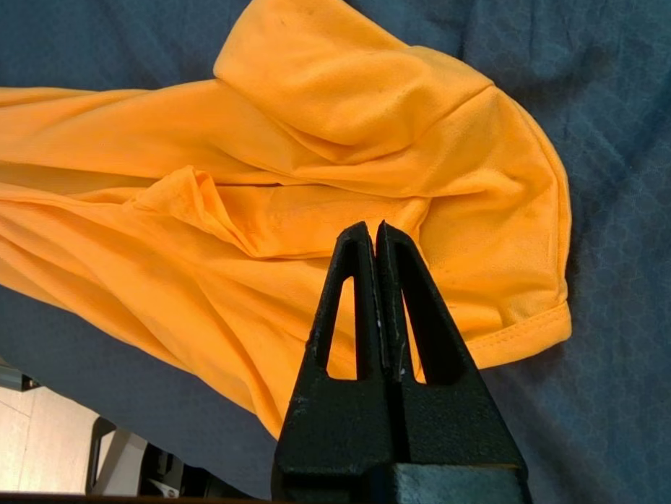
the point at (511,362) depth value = 20.6cm
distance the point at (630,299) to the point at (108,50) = 34.3cm
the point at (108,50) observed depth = 31.4cm
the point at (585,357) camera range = 19.7cm
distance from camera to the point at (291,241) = 24.7cm
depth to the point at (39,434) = 114.8cm
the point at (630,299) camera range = 19.4cm
